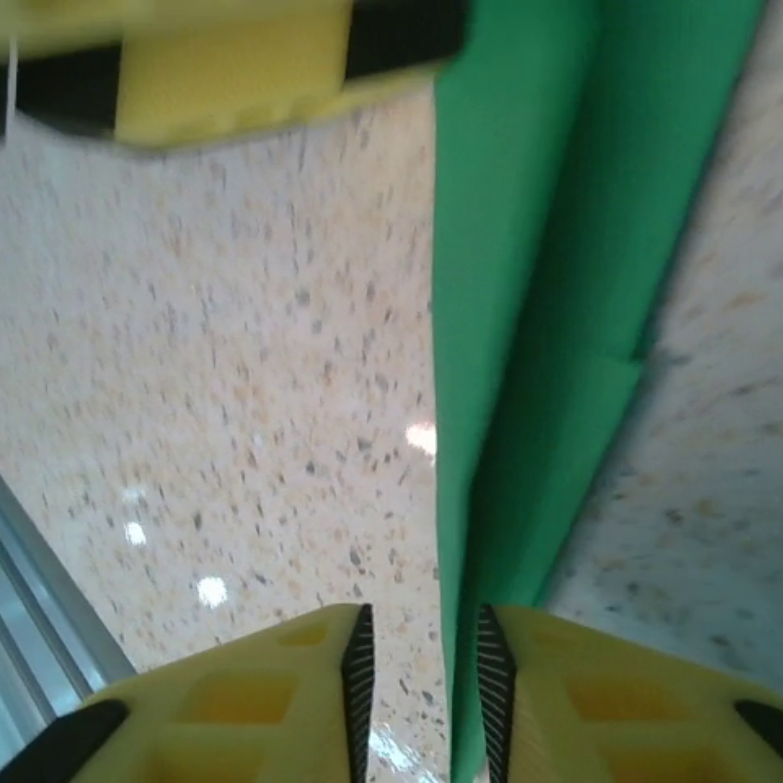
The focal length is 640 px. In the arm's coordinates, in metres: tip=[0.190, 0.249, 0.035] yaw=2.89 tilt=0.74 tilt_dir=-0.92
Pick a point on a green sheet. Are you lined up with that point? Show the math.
Green sheet: pixel (583, 106)
Going straight down, the gripper lands at: (518, 583)
Offset right in the picture ≈ 0.014 m
Offset up in the picture ≈ 0.082 m
Picture right, in the arm's axes = (cos(yaw), sin(yaw)) = (cos(2.89), sin(2.89)) = (-0.969, 0.249)
Picture up, in the arm's axes = (-sin(yaw), cos(yaw)) = (-0.249, -0.969)
Move = offset right * picture right + offset up * picture up = 0.014 * (-0.969, 0.249) + 0.082 * (-0.249, -0.969) = (-0.034, -0.076) m
New position = tip + move = (0.190, 0.249) + (-0.034, -0.076) = (0.156, 0.173) m
Distance to move = sqrt((-0.034)^2 + (-0.076)^2) = 0.083 m
Lined up (within 0.02 m)? 0.083 >= 0.02, so no
